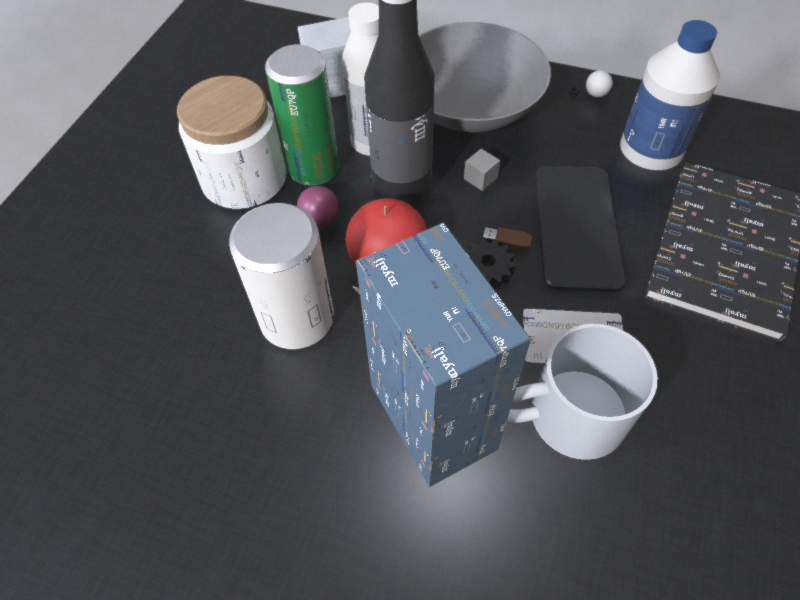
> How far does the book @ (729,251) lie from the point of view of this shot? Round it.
Approximately 61cm.
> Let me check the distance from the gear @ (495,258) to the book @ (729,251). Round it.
About 22cm.
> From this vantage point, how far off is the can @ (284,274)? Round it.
About 48cm.
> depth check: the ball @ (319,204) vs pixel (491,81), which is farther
My answer is pixel (491,81).
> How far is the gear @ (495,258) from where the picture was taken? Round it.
61cm from the camera.
